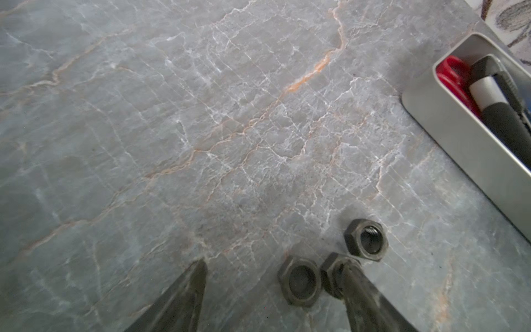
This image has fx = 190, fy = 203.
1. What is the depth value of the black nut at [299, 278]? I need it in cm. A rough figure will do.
I'd estimate 10 cm.
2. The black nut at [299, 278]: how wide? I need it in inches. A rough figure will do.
Somewhere near 1 in.
